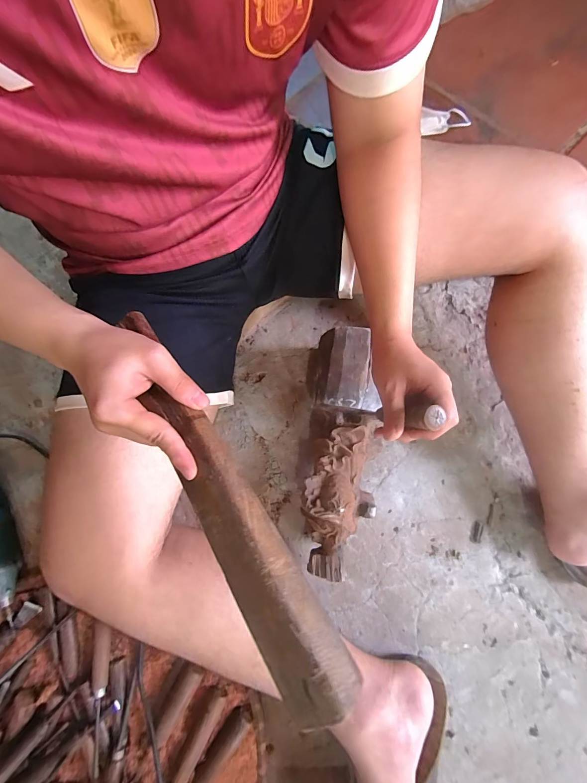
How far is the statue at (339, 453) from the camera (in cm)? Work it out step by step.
Endpoints: (347, 325), (331, 582)
Real size ~ 38.2 cm
Size in pixels = sqrt((347 - 331)**2 + (582 - 325)**2) = 257 px
Focal length ~ 320 px
Depth = focal length * real size / size in pixels = 320 * 38.2 / 257 = 47.6 cm
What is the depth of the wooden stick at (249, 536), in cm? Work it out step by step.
Endpoints: (159, 387), (324, 729)
Real size ~ 30.2 cm
Size in pixels = sqrt((324 - 159)**2 + (729 - 387)**2) = 380 px
Depth = focal length * real size / size in pixels = 320 * 30.2 / 380 = 25.4 cm
